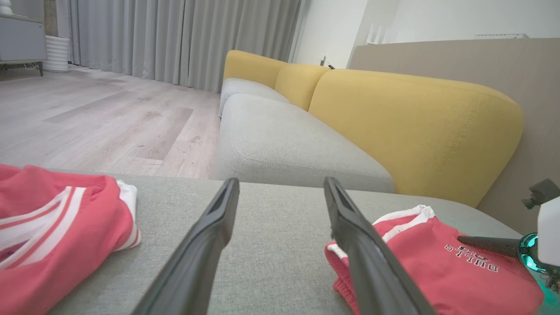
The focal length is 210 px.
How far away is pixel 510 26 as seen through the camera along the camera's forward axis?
3.063 feet

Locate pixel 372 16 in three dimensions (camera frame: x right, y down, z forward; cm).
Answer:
(71.8, -117.5, 161.4)

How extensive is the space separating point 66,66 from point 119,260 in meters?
3.29

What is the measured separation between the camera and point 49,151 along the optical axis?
3.000 feet

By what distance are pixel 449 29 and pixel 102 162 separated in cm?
201.0

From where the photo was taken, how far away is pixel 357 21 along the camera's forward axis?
167.3 cm

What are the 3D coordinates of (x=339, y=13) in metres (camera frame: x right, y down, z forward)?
(0.555, -1.456, 1.969)

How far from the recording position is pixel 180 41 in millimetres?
2963

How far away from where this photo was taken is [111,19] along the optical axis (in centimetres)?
266.2

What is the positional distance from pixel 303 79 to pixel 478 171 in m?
1.40

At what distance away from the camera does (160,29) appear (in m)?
2.83

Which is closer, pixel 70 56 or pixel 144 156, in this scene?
pixel 144 156

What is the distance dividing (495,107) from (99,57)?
157.35 inches

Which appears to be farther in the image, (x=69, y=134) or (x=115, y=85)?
(x=115, y=85)

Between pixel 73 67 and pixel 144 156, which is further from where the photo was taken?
pixel 73 67

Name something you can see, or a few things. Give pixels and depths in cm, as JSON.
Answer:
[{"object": "wooden floor", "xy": [87, 118], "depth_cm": 132.7}]

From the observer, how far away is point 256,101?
116.5 centimetres

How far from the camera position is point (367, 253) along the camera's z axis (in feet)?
0.22
